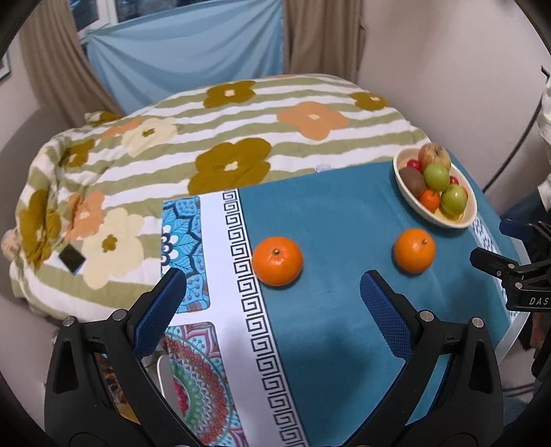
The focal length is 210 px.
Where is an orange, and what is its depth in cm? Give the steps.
Position in the image: (276, 258)
Endpoints: (252, 261), (302, 261)
Apparent size = 302 - 252 = 50 px
Physical size ~ 5.5 cm
Depth = focal length * physical size / apparent size = 210 * 5.5 / 50 = 23.1 cm
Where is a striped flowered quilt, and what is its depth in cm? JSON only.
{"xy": [98, 186], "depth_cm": 62.0}
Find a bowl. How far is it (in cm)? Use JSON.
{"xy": [439, 219], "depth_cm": 24.7}
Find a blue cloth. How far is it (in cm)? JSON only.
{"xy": [146, 59], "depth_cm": 91.1}
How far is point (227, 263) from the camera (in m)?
0.260
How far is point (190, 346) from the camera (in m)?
0.194
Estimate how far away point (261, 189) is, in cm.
33.6
